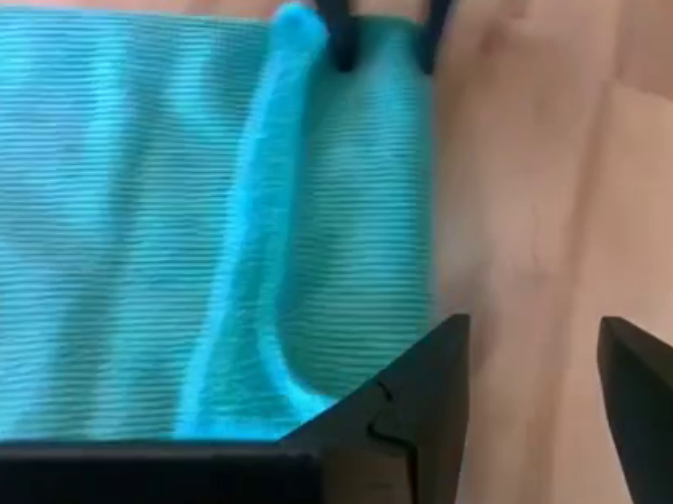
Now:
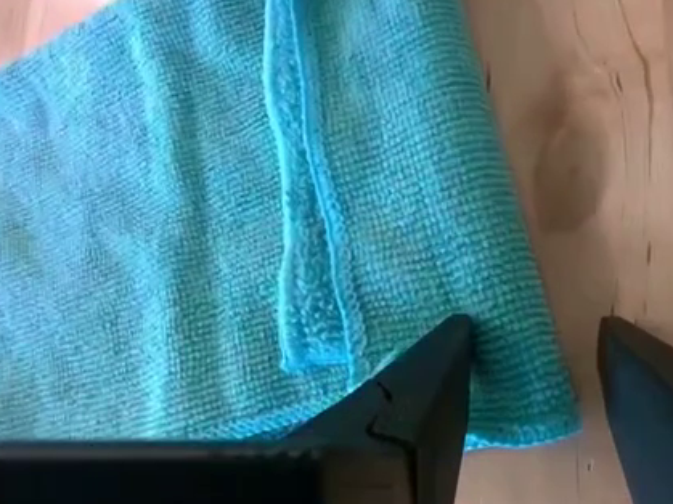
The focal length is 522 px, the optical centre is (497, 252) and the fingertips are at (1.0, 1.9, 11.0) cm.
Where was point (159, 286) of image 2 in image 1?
[41, 316]
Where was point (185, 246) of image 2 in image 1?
[90, 282]
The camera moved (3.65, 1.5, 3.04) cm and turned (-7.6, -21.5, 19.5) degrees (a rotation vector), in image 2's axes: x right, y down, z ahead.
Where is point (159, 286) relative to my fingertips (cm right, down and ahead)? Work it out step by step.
Match in image 1: (41, 316)
Lens distortion: small
With the camera's turn undone = (41, 316) rotated by (7.6, 21.5, -19.5) degrees = (338, 330)
Disparity in x = 338 - 159 = 179 px
Pixels from centre = 338 - 497 = -159 px
Depth = (focal length * move right - pixels from centre * move ahead) / disparity = (522 * 3.65 - (-159) * 3.04) / 179 = (1905.3 - (-483.36)) / 179 = 2388.66 / 179 = 13.3 cm
Right of the camera = (x - centre x) * depth / focal length = (159 - 497) * 13.3 / 522 = -8.6 cm
Down from the camera = (y - centre y) * depth / focal length = (286 - 252) * 13.3 / 522 = 0.9 cm
From the fingertips = (right, down, depth) - fingertips = (-8.6, 0.9, 13.3) - (1.0, 1.9, 11.0) = (-9.6, -1.0, 2.3) cm
Between the fingers? no
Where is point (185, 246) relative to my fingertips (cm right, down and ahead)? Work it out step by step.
Match in image 1: (90, 282)
Lens distortion: small
With the camera's turn undone = (90, 282) rotated by (7.6, 21.5, -19.5) degrees = (358, 294)
Disparity in x = 358 - 185 = 173 px
Pixels from centre = 358 - 497 = -139 px
Depth = (focal length * move right - pixels from centre * move ahead) / disparity = (522 * 3.65 - (-139) * 3.04) / 173 = (1905.3 - (-422.56)) / 173 = 2327.86 / 173 = 13.5 cm
Right of the camera = (x - centre x) * depth / focal length = (185 - 497) * 13.5 / 522 = -8.1 cm
Down from the camera = (y - centre y) * depth / focal length = (246 - 252) * 13.5 / 522 = -0.2 cm
From the fingertips = (right, down, depth) - fingertips = (-8.1, -0.2, 13.5) - (1.0, 1.9, 11.0) = (-9.1, -2.1, 2.5) cm
Between the fingers? no
